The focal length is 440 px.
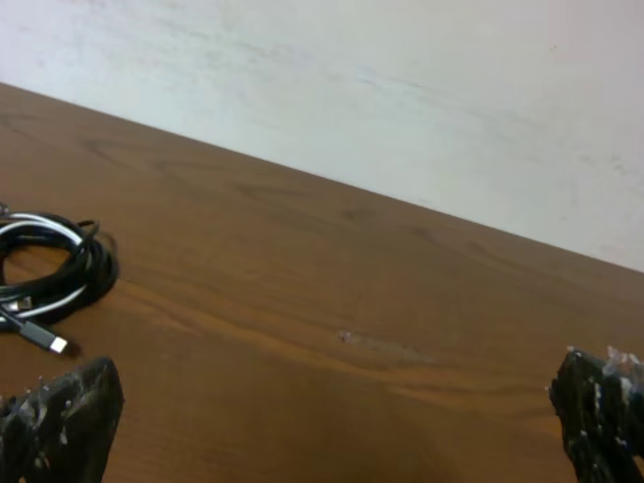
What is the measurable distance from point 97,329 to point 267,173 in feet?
1.06

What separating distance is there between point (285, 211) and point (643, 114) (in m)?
0.45

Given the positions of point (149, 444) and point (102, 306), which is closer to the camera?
point (149, 444)

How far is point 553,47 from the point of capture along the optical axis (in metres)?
0.49

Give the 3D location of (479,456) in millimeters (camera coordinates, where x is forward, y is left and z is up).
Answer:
(288, -105, -144)

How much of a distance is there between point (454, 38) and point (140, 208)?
1.303ft

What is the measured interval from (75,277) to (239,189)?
0.784 ft

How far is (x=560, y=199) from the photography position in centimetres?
58.1

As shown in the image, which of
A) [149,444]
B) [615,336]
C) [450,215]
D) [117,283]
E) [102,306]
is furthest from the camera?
[450,215]

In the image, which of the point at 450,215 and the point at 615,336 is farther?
the point at 450,215

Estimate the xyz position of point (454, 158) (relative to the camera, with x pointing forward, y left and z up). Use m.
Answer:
(0.573, -0.175, 0.109)

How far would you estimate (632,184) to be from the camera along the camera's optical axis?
55.9cm

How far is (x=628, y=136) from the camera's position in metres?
0.53

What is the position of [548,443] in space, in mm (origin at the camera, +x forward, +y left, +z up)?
(310, -163, -146)

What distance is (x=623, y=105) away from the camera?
514 millimetres

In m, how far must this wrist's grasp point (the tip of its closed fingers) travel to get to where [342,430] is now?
0.21

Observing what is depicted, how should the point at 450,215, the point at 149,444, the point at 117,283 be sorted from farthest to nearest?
the point at 450,215, the point at 117,283, the point at 149,444

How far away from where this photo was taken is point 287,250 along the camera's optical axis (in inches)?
17.31

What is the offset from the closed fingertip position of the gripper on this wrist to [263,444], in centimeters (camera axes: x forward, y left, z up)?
(16.5, 3.6, -8.7)

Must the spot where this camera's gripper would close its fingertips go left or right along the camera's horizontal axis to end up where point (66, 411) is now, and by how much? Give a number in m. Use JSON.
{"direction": "left", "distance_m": 0.046}

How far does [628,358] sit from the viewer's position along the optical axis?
410mm

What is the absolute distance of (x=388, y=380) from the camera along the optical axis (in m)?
0.33

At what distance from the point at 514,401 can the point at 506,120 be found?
1.159ft

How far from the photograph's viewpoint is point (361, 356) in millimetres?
341

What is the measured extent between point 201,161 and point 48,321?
0.31m

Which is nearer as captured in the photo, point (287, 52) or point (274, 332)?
point (274, 332)

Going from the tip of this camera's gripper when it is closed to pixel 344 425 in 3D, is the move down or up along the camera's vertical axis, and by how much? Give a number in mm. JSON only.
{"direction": "down", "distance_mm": 86}
